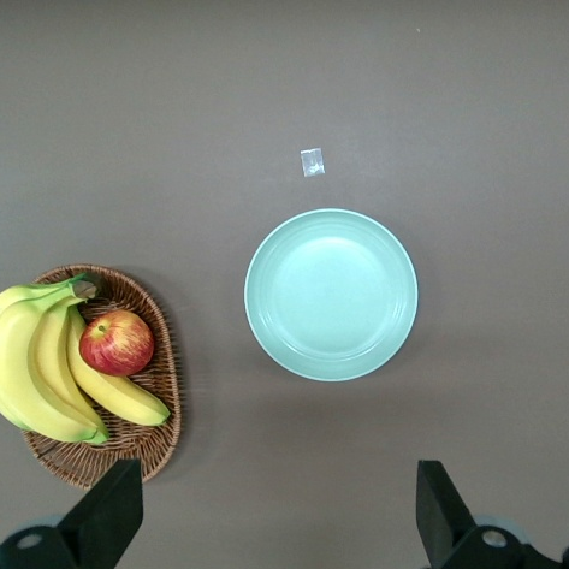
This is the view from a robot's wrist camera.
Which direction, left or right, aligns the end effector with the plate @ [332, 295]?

right

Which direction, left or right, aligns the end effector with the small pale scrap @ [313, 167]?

right

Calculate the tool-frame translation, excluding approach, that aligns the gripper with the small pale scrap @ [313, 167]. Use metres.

right: 0.013 m / up: 0.175 m

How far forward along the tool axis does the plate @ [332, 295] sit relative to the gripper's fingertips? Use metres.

0.390 m

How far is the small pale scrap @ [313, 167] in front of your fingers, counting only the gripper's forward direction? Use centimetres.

39.4 cm

